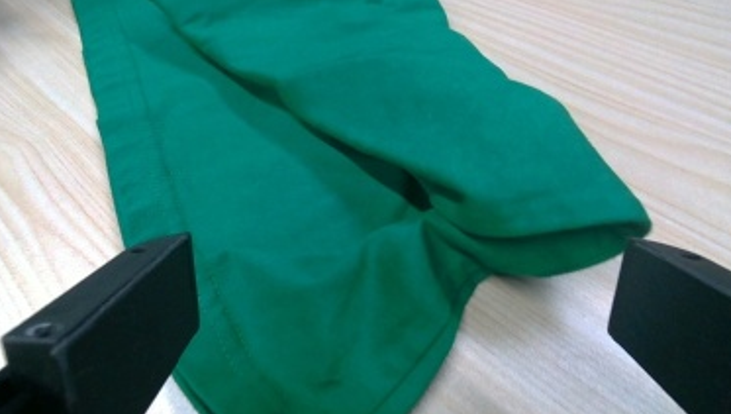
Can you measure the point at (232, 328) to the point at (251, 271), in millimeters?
around 21 mm
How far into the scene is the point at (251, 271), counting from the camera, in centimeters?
around 13 cm
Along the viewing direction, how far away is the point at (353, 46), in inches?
around 8 in
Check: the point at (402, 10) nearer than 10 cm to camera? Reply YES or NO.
NO
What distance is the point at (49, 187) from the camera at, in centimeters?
around 17 cm
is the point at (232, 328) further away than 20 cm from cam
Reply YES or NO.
NO
